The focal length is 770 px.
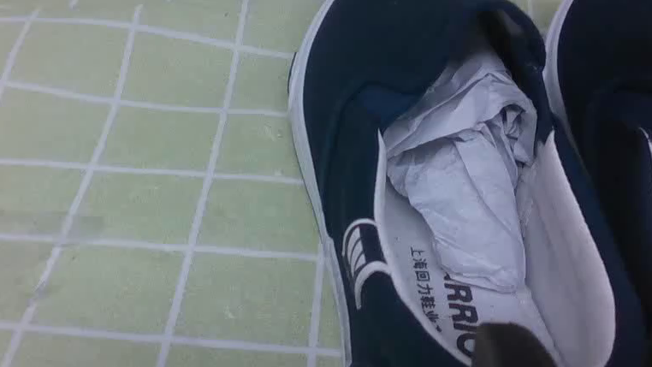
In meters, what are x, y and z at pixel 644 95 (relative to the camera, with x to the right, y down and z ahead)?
(0.105, -0.029, 0.261)

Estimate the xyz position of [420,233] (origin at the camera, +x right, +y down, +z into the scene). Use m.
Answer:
(0.033, 0.017, 0.269)

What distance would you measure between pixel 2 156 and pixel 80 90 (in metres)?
0.05

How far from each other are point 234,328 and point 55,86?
0.542ft

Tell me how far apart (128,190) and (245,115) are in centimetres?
6.6

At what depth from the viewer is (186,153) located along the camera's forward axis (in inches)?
13.00

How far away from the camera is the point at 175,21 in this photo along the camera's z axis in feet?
1.31

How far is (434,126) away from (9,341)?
164 mm

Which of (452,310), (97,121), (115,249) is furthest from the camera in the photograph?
(97,121)

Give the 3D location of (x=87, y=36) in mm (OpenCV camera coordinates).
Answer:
(-121, -75, 389)

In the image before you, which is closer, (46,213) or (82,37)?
(46,213)

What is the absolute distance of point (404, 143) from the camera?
277mm

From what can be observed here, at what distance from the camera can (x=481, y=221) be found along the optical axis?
26.3cm

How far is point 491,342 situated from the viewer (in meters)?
0.11

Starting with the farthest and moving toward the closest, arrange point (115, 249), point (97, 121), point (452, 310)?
point (97, 121) → point (115, 249) → point (452, 310)

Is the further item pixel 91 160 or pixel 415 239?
pixel 91 160

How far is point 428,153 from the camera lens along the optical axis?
28.0 centimetres

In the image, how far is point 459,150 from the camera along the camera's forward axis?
274mm

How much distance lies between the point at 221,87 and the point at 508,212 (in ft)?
0.53

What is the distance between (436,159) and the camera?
27.7 centimetres

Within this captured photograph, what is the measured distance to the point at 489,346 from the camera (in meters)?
0.11

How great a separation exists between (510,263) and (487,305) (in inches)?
0.66

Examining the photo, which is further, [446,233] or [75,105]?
[75,105]
